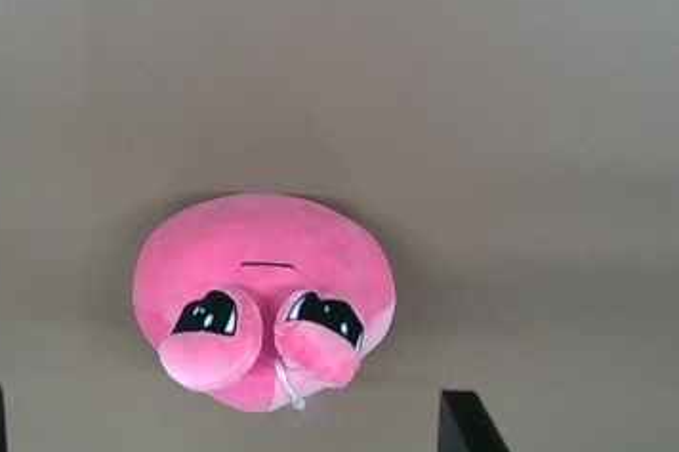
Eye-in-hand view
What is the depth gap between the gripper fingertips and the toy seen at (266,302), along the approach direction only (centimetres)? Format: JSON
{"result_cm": 27.2}
